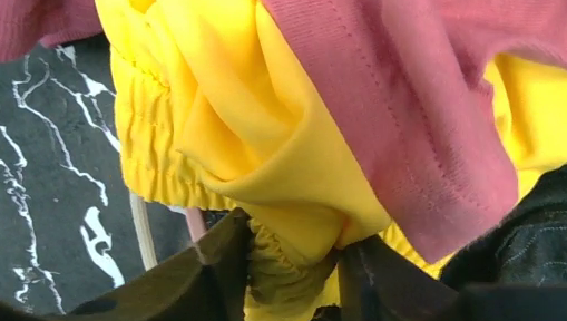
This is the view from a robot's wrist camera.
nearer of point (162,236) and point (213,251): Point (213,251)
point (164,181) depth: 12.7 centimetres
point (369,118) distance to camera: 9.3 centimetres
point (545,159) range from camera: 11.1 centimetres
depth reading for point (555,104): 10.5 centimetres
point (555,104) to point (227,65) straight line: 7.3 centimetres
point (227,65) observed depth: 9.7 centimetres
